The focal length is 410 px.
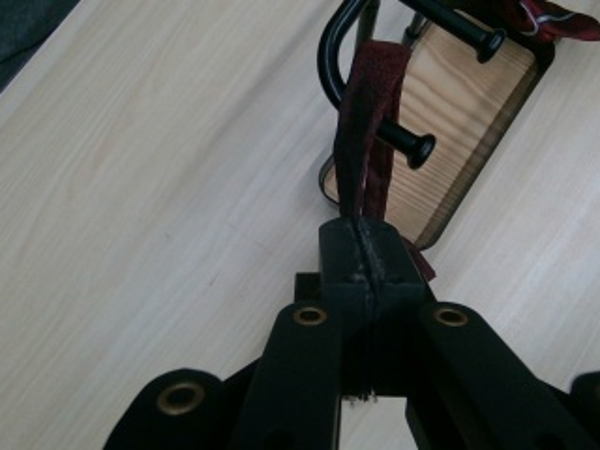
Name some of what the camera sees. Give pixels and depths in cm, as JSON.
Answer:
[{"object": "peg", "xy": [409, 143], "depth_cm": 12.2}]

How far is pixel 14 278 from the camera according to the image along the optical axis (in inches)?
13.42

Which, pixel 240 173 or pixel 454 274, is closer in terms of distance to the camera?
pixel 454 274

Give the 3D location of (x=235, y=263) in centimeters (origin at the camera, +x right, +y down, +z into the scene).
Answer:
(-5.1, 3.0, 32.5)

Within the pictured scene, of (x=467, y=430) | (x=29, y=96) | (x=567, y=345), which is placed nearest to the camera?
(x=467, y=430)

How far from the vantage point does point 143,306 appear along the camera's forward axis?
327 millimetres

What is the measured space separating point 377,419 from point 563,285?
174 millimetres

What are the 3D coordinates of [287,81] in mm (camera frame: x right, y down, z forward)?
(-10, -120, 342)

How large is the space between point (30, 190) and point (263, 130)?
0.662 feet

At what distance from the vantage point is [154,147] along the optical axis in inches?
13.56

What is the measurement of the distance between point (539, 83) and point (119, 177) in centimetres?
35.6

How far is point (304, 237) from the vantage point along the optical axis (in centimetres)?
32.3

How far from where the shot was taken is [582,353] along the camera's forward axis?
0.29 metres

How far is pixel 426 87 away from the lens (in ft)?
1.06

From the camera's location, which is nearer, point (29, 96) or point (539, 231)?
point (539, 231)

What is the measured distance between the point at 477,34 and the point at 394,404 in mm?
257

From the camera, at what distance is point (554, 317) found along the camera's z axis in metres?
0.30

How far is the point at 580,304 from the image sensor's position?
0.979 feet
